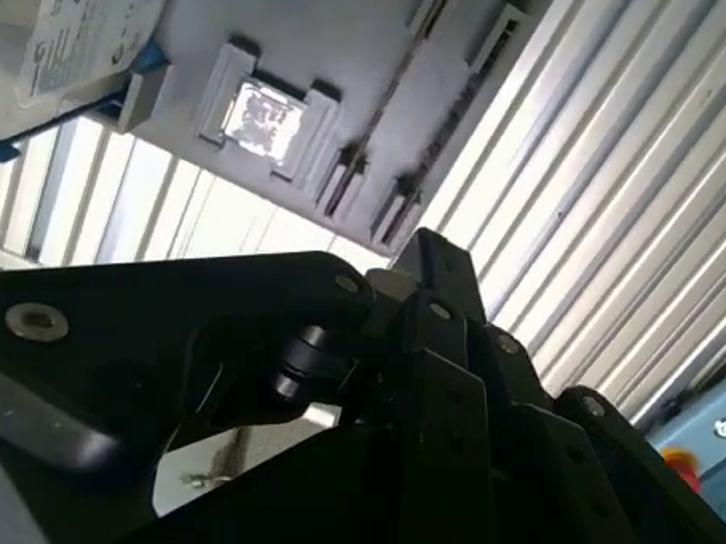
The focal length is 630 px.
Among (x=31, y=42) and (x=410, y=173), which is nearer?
(x=31, y=42)

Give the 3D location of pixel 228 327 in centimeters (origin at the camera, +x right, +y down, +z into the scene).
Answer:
(-1.9, 0.8, 9.3)

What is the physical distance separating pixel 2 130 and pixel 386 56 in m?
0.182

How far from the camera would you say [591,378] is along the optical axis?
428 mm

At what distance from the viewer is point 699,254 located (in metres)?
0.381

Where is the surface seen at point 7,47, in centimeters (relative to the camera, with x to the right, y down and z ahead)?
(-11.5, -7.3, 21.3)

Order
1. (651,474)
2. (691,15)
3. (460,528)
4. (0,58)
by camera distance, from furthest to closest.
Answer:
1. (691,15)
2. (0,58)
3. (651,474)
4. (460,528)

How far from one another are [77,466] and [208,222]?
0.333m

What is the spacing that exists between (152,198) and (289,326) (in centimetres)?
31.2

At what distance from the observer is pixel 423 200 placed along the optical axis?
369 mm

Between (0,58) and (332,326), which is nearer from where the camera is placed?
(332,326)

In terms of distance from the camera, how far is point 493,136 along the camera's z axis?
1.169 feet

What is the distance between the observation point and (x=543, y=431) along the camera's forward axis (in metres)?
0.092

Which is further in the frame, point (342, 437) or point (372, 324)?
point (372, 324)

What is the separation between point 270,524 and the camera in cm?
6.8

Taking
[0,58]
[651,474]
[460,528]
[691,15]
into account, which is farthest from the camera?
[691,15]

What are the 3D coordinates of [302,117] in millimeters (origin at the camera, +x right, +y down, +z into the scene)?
(-32, -82, 342)

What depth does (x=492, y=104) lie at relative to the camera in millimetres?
348

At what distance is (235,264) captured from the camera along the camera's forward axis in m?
0.103

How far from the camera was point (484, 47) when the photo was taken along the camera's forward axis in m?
0.309

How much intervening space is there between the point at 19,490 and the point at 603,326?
39.5 centimetres

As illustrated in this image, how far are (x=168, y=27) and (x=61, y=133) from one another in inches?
3.69

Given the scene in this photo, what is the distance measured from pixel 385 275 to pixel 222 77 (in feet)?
0.772
